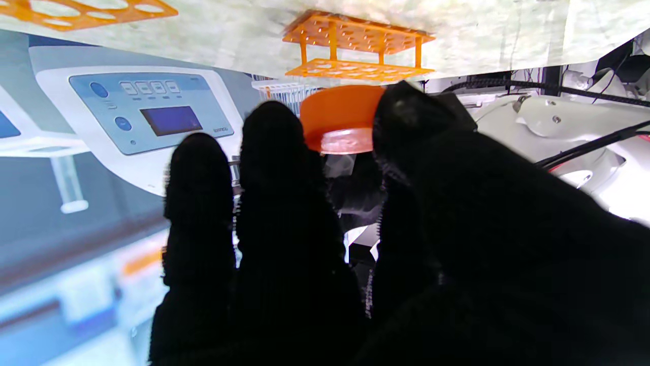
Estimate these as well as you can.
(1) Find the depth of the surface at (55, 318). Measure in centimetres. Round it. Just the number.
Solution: 46
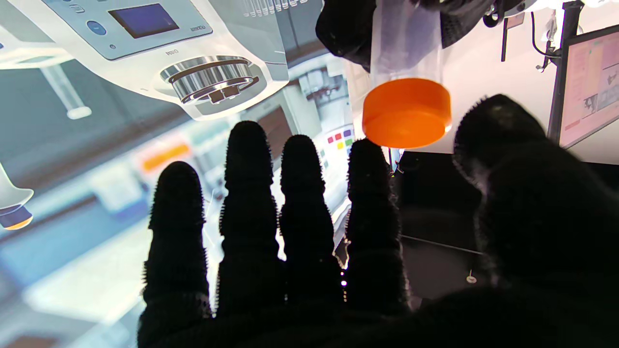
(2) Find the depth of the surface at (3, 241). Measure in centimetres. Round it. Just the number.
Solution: 40
